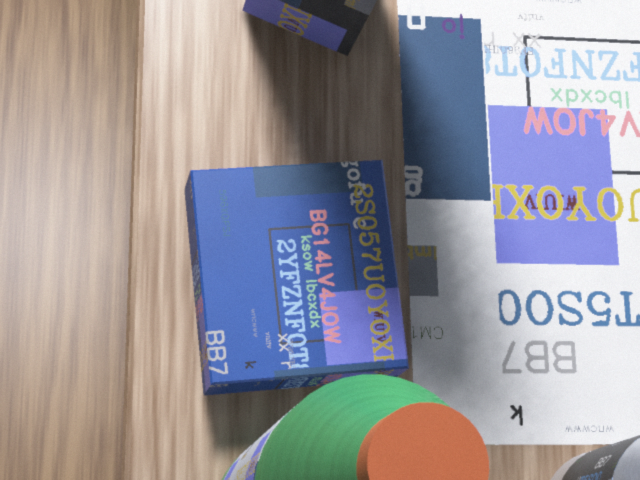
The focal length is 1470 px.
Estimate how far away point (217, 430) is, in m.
0.54
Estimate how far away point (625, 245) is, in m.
0.59
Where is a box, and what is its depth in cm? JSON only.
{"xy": [293, 275], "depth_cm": 53.2}
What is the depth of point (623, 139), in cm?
59.9
